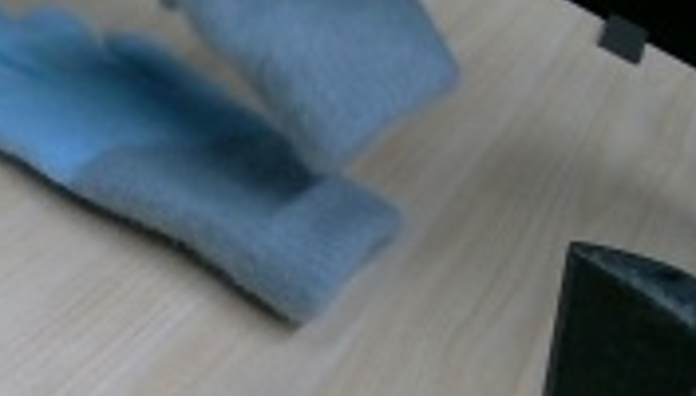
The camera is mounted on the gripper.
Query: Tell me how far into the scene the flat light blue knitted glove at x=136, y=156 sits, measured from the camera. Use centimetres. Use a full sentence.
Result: Looking through the camera, the flat light blue knitted glove at x=136, y=156 is about 20.6 cm away.
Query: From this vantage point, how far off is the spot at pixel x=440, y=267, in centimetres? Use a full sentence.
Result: The spot at pixel x=440, y=267 appears at a camera distance of 24.7 cm.
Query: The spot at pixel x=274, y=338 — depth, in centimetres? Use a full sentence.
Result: Along the camera's viewing axis, the spot at pixel x=274, y=338 is 19.8 cm out.
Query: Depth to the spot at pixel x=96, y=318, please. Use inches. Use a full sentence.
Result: The spot at pixel x=96, y=318 lies at roughly 7.1 in from the camera.
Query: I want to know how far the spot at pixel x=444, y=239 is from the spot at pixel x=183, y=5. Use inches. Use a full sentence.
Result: Between the spot at pixel x=444, y=239 and the spot at pixel x=183, y=5, the distance is 4.3 in.
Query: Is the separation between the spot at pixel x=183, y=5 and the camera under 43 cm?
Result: Yes.
